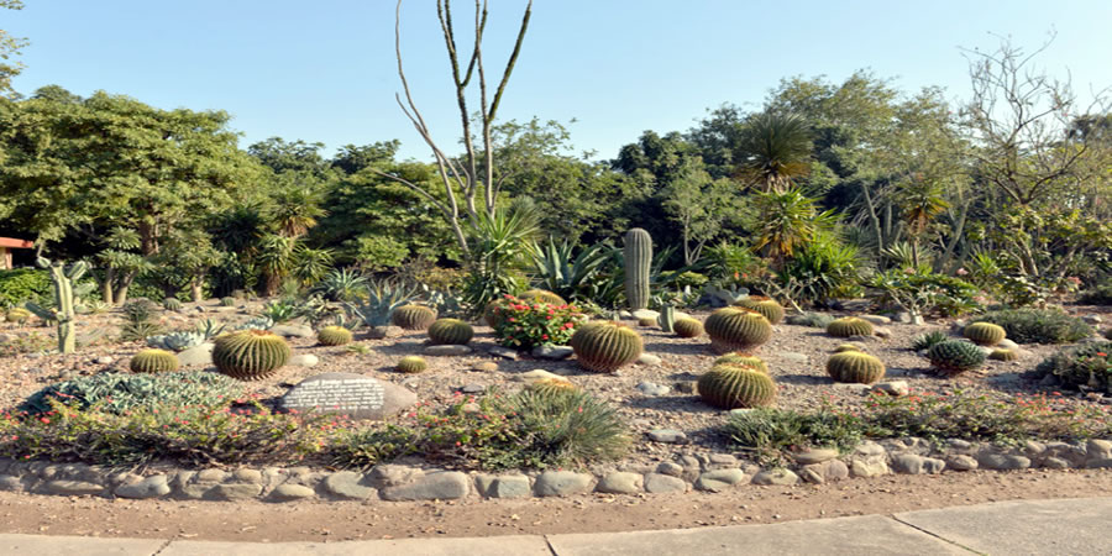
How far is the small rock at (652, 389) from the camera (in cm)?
705.3
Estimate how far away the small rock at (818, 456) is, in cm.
530.5
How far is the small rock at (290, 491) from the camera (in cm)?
469.9
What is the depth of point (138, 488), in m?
4.75
